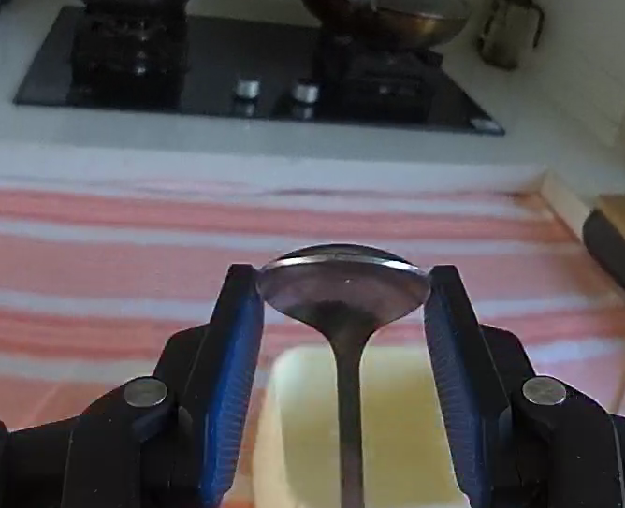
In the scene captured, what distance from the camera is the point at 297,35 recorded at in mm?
1066

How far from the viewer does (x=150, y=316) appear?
537mm

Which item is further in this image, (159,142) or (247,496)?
(159,142)

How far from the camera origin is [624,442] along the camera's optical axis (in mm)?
72

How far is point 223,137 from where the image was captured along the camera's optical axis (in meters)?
0.718

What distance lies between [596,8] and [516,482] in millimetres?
1155

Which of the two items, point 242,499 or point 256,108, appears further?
point 256,108

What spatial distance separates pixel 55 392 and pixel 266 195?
1.242ft

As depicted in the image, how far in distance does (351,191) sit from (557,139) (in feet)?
1.380

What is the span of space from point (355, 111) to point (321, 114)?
6.1cm

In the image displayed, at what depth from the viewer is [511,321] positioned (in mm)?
625

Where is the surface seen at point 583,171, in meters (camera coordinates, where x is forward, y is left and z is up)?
(0.847, -0.433, 0.118)

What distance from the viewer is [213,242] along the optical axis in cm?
63.9

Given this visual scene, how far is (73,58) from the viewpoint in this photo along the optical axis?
78.9 cm

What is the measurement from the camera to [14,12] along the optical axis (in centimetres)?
90.9

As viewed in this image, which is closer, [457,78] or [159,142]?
[159,142]

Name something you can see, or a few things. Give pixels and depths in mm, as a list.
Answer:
- spoon (342,299): 112 mm
- cloth (46,265): 552 mm
- box (401,414): 417 mm

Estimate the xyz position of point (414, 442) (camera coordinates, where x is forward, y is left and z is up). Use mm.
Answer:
(423, -75, -146)
